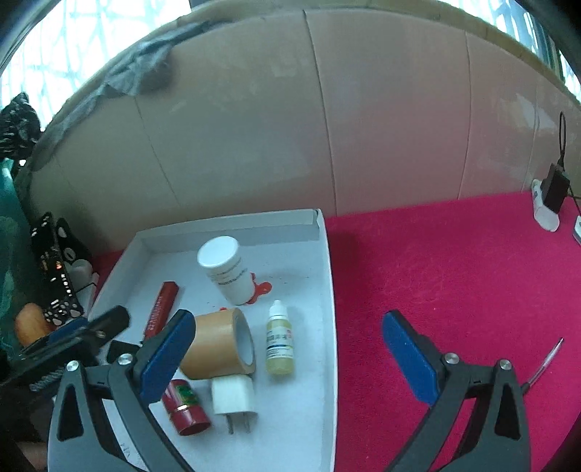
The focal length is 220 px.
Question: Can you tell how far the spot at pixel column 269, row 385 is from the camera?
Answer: approximately 14 cm

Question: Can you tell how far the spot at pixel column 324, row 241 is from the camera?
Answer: approximately 19 cm

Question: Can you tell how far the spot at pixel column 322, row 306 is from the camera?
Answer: approximately 19 cm

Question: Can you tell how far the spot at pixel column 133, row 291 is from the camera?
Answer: approximately 24 cm

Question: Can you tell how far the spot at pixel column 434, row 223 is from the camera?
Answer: approximately 23 cm

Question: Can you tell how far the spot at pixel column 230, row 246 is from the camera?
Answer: approximately 17 cm

